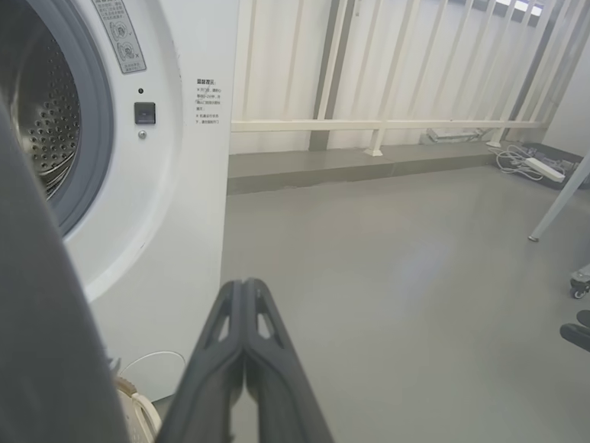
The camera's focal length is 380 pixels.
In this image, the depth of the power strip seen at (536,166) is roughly 6 feet.
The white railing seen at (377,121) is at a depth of 5 feet.
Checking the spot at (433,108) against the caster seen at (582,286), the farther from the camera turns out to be the spot at (433,108).
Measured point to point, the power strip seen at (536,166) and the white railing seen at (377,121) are 3 feet apart.
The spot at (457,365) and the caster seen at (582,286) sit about 2 feet from each other.
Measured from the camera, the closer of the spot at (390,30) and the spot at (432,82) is the spot at (390,30).
